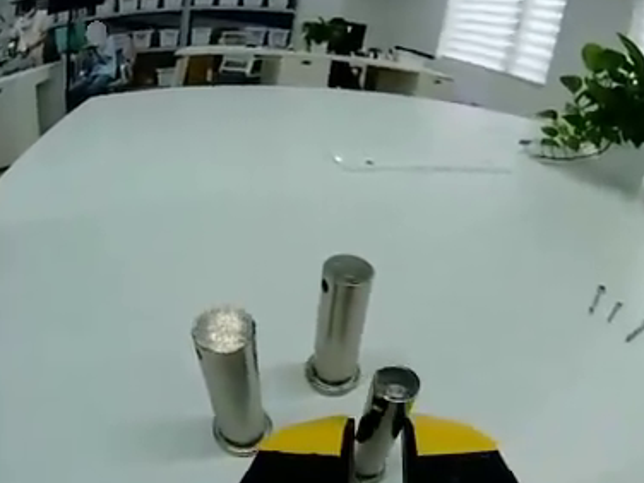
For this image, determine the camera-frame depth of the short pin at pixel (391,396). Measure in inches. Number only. 3.7
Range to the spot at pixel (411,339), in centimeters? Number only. 19.3
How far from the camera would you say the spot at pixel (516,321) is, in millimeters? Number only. 213
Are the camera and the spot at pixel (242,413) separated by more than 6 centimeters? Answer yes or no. Yes.
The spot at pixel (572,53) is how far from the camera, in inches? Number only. 81.3
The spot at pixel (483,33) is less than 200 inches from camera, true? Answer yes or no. Yes.
